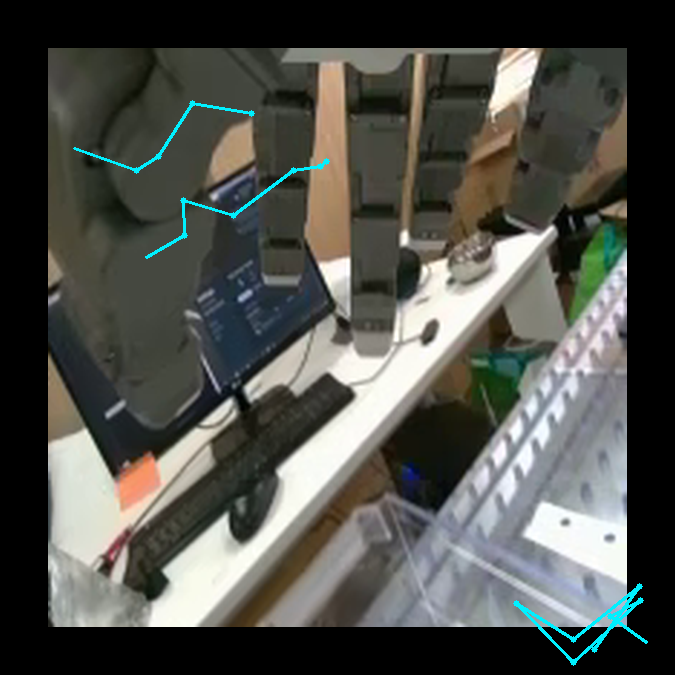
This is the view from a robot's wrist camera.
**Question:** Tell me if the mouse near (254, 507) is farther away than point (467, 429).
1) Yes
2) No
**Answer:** 2

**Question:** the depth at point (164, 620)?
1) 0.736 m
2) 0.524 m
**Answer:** 2

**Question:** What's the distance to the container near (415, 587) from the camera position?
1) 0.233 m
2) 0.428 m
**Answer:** 1

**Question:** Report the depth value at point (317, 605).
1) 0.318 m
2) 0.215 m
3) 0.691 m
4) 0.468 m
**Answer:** 2

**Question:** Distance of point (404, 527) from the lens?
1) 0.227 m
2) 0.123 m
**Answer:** 1

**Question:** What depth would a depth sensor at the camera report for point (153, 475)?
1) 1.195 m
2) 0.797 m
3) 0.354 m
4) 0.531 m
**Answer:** 2

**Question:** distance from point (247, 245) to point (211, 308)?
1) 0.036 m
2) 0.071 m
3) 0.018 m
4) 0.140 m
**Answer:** 4

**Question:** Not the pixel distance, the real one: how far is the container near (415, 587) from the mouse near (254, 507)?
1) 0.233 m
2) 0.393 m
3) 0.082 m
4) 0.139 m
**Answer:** 2

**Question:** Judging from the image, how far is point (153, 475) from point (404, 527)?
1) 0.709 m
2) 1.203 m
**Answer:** 1

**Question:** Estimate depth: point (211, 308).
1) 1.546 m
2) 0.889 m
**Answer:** 2

